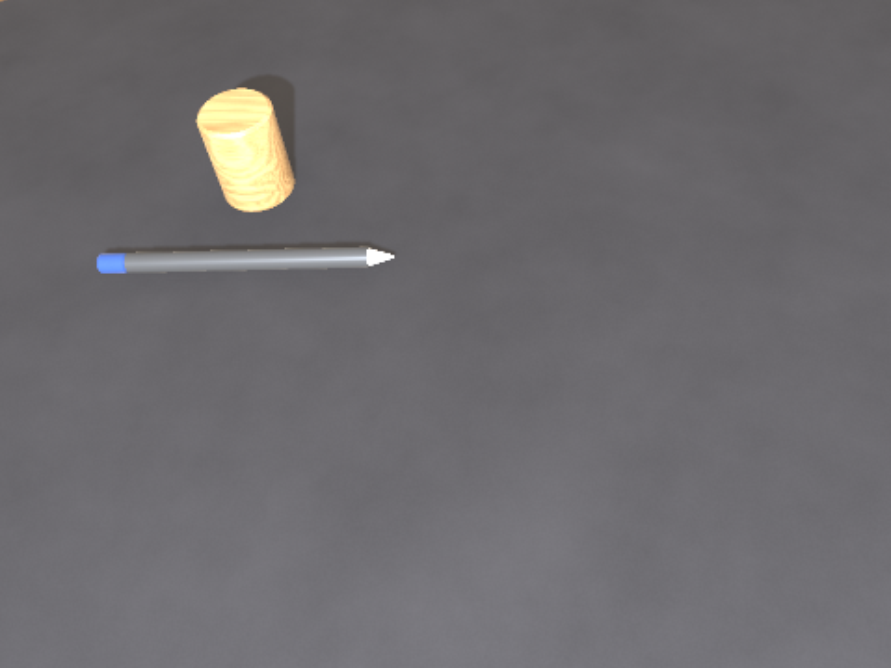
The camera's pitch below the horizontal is 52 deg.
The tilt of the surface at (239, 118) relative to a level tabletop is 0 deg.
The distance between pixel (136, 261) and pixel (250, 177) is 6 cm.
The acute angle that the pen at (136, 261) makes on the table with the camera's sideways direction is 3 deg.
